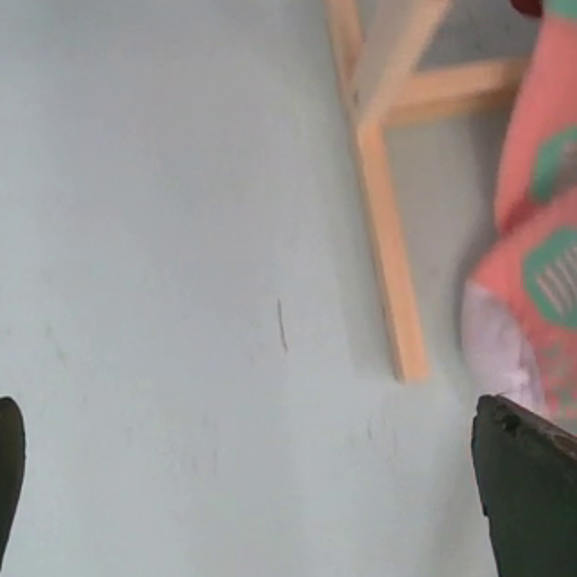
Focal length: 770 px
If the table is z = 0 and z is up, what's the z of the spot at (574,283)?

Its height is 4 centimeters.

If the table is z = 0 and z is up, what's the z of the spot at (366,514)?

Its height is 0 centimeters.

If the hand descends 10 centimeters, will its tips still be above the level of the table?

Yes.

